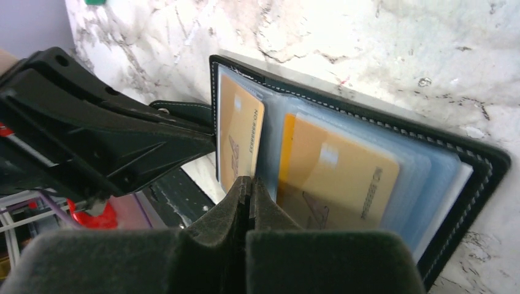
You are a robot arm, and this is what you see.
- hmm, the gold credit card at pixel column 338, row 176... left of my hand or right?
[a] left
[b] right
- [b]
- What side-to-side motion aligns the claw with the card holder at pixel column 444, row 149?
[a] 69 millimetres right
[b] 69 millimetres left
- [a]
